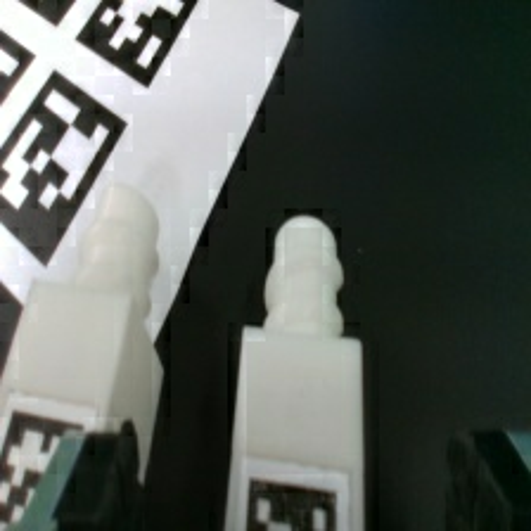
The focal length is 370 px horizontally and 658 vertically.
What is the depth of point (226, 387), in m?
0.123
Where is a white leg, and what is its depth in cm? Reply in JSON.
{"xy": [299, 380], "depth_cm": 8.8}
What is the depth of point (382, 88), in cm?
16.2
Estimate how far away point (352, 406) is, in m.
0.085
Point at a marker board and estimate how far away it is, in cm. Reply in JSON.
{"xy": [119, 96], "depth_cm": 17.0}
